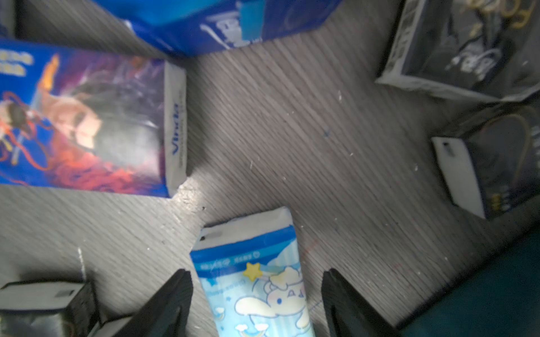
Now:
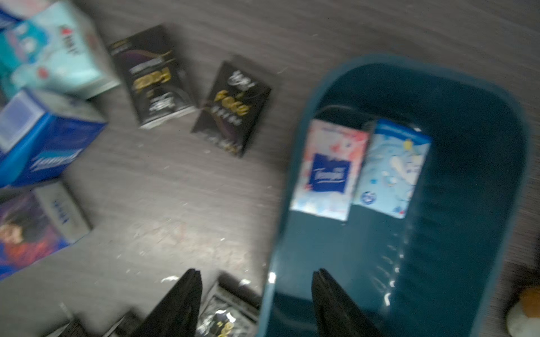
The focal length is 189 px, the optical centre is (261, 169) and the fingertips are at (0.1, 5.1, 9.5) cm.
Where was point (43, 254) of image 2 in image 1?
[116, 188]
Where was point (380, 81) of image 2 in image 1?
out of view
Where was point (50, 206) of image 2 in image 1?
[169, 112]
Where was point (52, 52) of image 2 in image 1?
out of view
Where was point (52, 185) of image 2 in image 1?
[180, 72]
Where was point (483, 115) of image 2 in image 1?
out of view
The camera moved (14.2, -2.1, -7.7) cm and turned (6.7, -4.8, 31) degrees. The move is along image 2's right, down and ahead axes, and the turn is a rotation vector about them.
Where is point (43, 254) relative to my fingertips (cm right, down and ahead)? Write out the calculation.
Match in image 1: (116, 188)
Lens distortion: small
With the camera's turn undone = (116, 188) rotated by (-6.7, 4.8, -31) degrees = (169, 276)
Parallax in x = 169 - 43 = 126 px
Pixels from centre = 169 - 261 = -92 px
Depth = (focal length * move right - pixels from centre * move ahead) / parallax = (189 * 14.2 - (-92) * (-7.7)) / 126 = (2683.8 - 708.4) / 126 = 1975.4 / 126 = 15.7 cm
Right of the camera: about -18.1 cm
Down from the camera: about 6.6 cm
Offset = (right, down, depth) - fingertips = (-18.1, 6.6, 15.7) - (0.1, 5.1, 9.5) = (-18.2, 1.5, 6.2) cm
Between the fingers? no
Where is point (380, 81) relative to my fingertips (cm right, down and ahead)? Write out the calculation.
Match in image 1: out of view, so can't triangulate
Depth by eye: about 13.6 cm
Right of the camera: about 8.6 cm
Down from the camera: about -6.0 cm
Offset = (right, down, depth) - fingertips = (8.6, -6.0, 13.6) - (0.1, 5.1, 9.5) = (8.5, -11.1, 4.1) cm
Between the fingers? no
